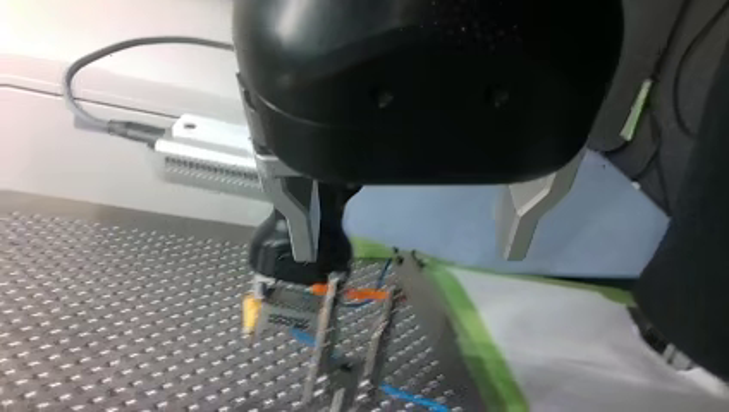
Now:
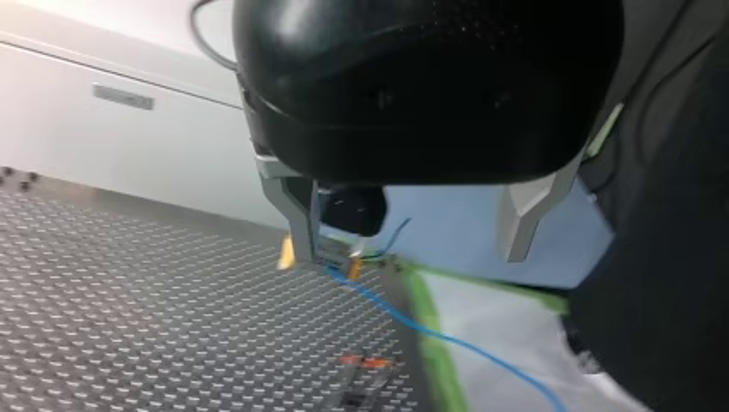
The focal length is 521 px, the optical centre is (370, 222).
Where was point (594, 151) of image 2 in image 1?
[629, 135]
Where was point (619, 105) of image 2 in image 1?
[647, 81]
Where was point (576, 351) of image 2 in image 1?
[657, 347]
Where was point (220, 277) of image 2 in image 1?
[198, 280]
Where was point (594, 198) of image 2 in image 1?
[637, 185]
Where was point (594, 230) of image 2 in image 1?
[647, 216]
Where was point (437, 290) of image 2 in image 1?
[472, 287]
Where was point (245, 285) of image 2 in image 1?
[229, 287]
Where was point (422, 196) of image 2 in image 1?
[441, 197]
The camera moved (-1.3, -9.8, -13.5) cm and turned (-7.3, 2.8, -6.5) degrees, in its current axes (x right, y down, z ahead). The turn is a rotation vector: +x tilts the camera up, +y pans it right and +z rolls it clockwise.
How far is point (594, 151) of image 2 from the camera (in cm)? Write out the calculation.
Same point in image 1: (629, 135)
Lens distortion: small
Corrected for the turn = (629, 135) rotated by (7.3, -2.8, 6.5) degrees = (616, 97)
Parallax in y = 97 − 151 = -54 px
Pixels from centre = 97 − 222 = -125 px
Depth = (focal length × move down − pixels from centre × move ahead) ÷ parallax = (521 × (-9.8) − (-125) × (-13.5)) ÷ (-54) = (-5105.8 − 1687.5) ÷ (-54) = -6793.3 ÷ (-54) = 125.8 cm
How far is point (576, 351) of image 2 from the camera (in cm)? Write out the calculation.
Same point in image 1: (657, 347)
Lens distortion: small
Corrected for the turn = (657, 347) rotated by (7.3, -2.8, 6.5) degrees = (607, 305)
Parallax in y = 305 − 351 = -46 px
Pixels from centre = 305 − 222 = 83 px
Depth = (focal length × move down − pixels from centre × move ahead) ÷ parallax = (521 × (-9.8) − 83 × (-13.5)) ÷ (-46) = (-5105.8 − (-1120.5)) ÷ (-46) = -3985.3 ÷ (-46) = 86.6 cm
